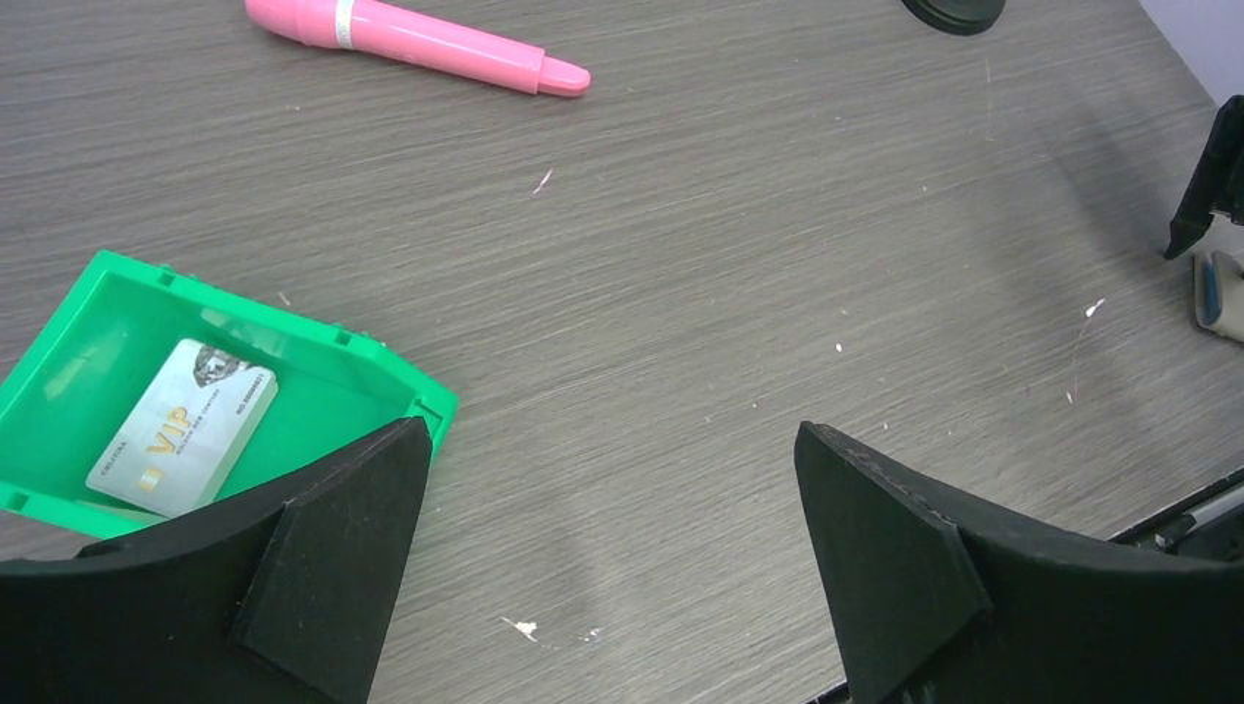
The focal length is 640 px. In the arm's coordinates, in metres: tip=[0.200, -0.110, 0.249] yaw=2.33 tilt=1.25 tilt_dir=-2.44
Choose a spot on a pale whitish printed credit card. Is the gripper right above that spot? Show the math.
Pale whitish printed credit card: at (166, 461)
Going straight down, the gripper lands at: (543, 533)
Error right in the picture ≈ -0.200 m
Error up in the picture ≈ 0.032 m
Picture right, in the arm's axes = (cos(yaw), sin(yaw)) = (cos(2.33), sin(2.33)) = (-0.688, 0.725)
Picture up, in the arm's axes = (-sin(yaw), cos(yaw)) = (-0.725, -0.688)
Move = error right * picture right + error up * picture up = -0.200 * (-0.688, 0.725) + 0.032 * (-0.725, -0.688) = (0.114, -0.167) m
Target = tip + move = (0.200, -0.110) + (0.114, -0.167) = (0.314, -0.277) m
Distance to move = sqrt(0.114^2 + (-0.167)^2) = 0.202 m
Lined up (within 0.02 m)? 0.202 >= 0.02, so no
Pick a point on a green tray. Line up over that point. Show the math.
Green tray: at (135, 307)
Going straight down, the gripper lands at: (543, 533)
Error right in the picture ≈ -0.216 m
Error up in the picture ≈ 0.103 m
Picture right, in the arm's axes = (cos(yaw), sin(yaw)) = (cos(2.33), sin(2.33)) = (-0.688, 0.725)
Picture up, in the arm's axes = (-sin(yaw), cos(yaw)) = (-0.725, -0.688)
Move = error right * picture right + error up * picture up = -0.216 * (-0.688, 0.725) + 0.103 * (-0.725, -0.688) = (0.074, -0.227) m
Target = tip + move = (0.200, -0.110) + (0.074, -0.227) = (0.274, -0.337) m
Distance to move = sqrt(0.074^2 + (-0.227)^2) = 0.239 m
Already lined up (within 0.02 m)? 0.239 >= 0.02, so no
